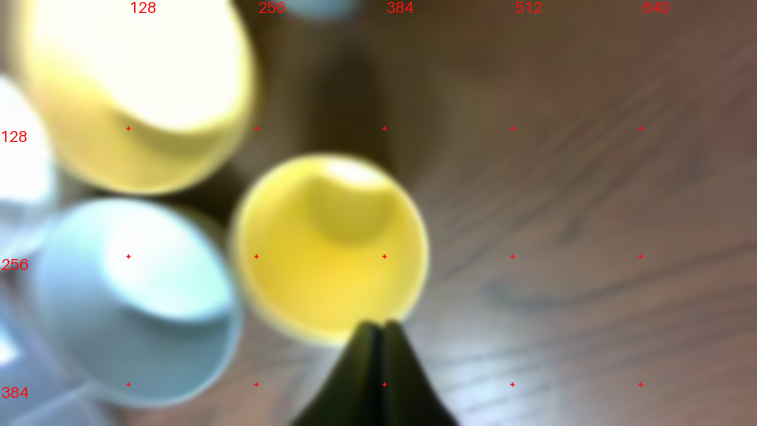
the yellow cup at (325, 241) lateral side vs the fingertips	left
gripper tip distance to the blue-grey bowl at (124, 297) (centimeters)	23
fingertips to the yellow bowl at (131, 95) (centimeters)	23
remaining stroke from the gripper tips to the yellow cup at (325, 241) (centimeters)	13
